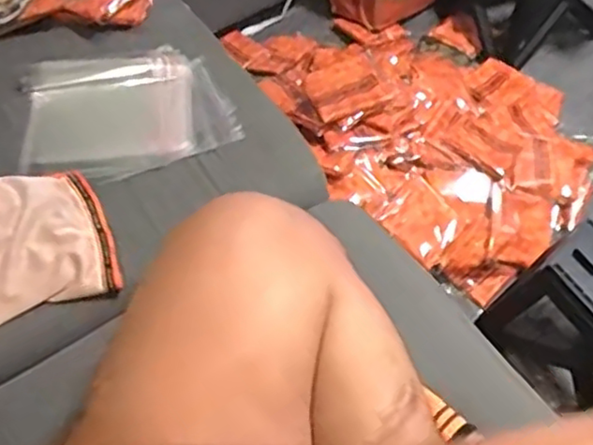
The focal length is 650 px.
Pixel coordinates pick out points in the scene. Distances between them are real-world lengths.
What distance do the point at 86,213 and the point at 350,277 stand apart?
0.36 meters

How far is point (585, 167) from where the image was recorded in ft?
3.93

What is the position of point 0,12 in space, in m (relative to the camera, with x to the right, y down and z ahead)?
(-0.410, -0.291, 0.923)

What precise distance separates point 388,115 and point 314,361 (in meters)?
0.74

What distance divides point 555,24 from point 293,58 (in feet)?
1.88

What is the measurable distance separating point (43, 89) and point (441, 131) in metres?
0.68

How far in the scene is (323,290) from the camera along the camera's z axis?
0.46m

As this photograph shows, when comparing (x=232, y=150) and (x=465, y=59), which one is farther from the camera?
(x=465, y=59)

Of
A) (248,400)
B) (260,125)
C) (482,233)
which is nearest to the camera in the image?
(248,400)

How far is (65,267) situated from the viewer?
2.204ft

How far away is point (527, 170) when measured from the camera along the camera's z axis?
114.7 centimetres

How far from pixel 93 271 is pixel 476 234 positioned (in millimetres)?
666

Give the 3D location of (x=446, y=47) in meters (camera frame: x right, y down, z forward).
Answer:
(0.336, -0.392, 1.444)

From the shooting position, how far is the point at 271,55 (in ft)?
4.60

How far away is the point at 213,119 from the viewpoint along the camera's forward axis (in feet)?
2.64

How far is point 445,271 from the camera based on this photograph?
109.3 centimetres

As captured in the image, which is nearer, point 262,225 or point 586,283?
point 262,225

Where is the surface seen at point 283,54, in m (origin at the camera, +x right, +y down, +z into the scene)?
(-0.027, -0.360, 1.400)

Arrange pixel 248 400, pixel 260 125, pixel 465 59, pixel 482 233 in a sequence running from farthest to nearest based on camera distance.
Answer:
pixel 465 59
pixel 482 233
pixel 260 125
pixel 248 400

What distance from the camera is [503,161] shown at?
1.14m

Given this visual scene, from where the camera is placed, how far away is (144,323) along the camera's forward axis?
43.8 cm

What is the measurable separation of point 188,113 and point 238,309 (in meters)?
0.42
